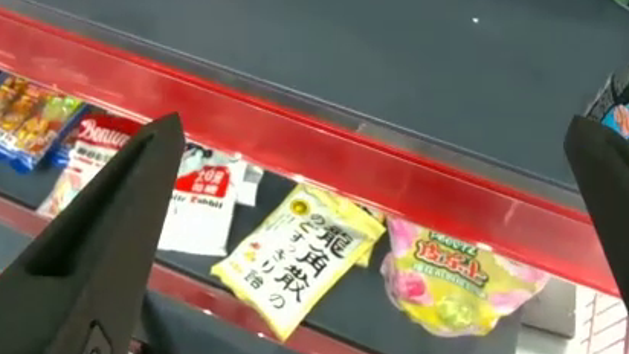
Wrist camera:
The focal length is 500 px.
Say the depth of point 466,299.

564 mm

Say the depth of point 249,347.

1016 mm

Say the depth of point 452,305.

582 mm

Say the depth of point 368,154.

256 mm

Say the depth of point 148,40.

288 mm

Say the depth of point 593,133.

112 mm

